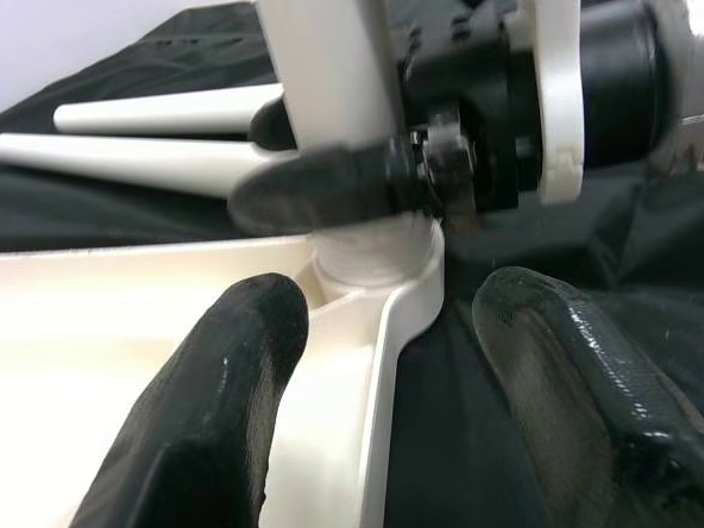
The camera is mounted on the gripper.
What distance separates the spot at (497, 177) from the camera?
14.2 cm
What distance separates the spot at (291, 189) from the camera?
14.9 cm
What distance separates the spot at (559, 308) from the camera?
7.2 cm
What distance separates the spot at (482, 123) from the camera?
13.5 cm
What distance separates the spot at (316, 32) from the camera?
14.4 cm
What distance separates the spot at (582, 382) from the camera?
6.2 cm
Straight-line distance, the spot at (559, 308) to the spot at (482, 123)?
7.8 cm
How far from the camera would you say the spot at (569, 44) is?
11.8 cm
